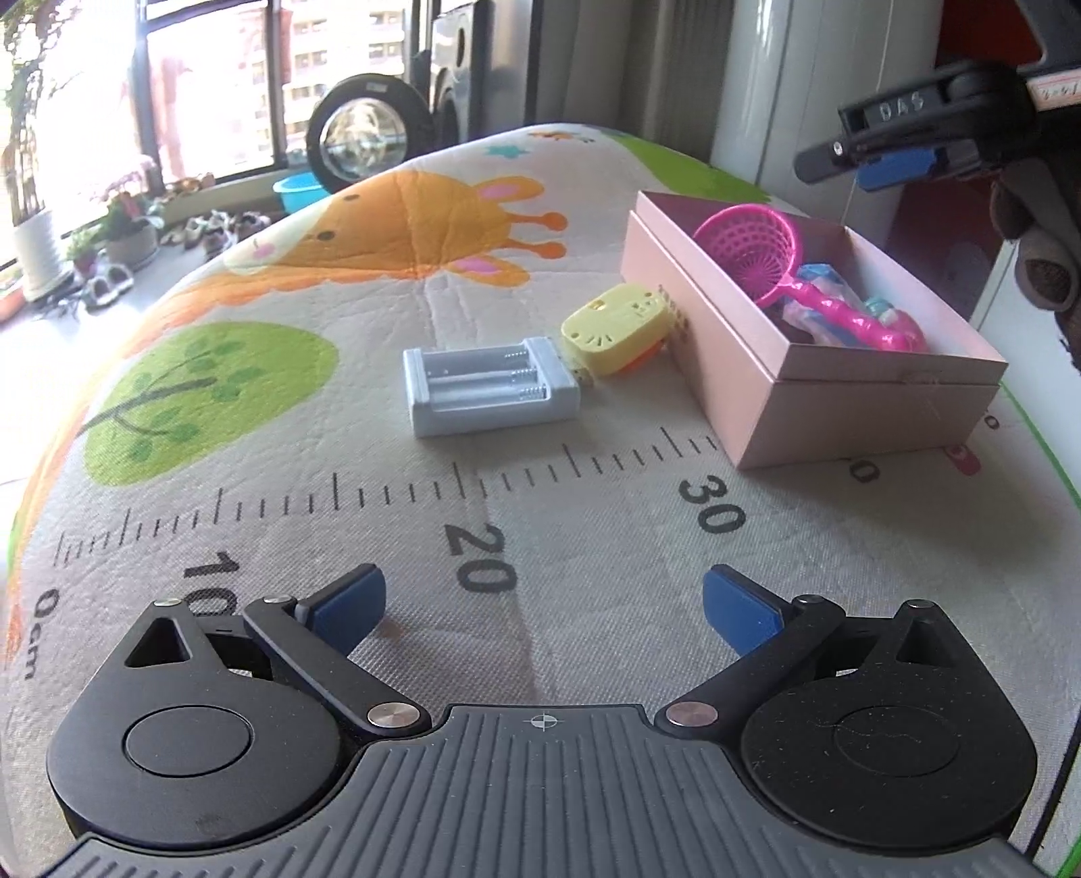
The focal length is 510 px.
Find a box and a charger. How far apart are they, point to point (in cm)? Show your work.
Box: at (844, 398), depth ≈ 20.2 cm
Charger: at (490, 385), depth ≈ 23.1 cm
Offset in the image plane ≈ 16.3 cm
Depth offset = 23.1 - 20.2 = 2.9 cm
Total distance = sqrt(offset in the image plane^2 + depth offset^2) = sqrt(16.3^2 + 2.9^2) = 16.6 cm
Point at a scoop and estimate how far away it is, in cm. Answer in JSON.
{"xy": [757, 250], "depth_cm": 27.2}
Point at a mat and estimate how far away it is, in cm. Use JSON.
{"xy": [338, 513], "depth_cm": 18.4}
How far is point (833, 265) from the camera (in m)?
0.364
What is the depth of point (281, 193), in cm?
174.1
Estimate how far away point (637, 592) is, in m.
0.173
